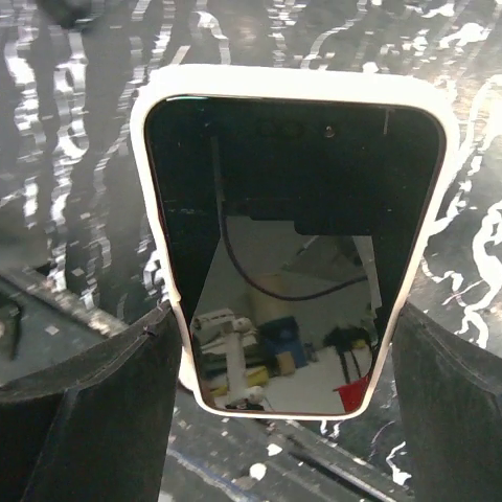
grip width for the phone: 2.9 inches.
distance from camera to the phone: 4.0 inches.
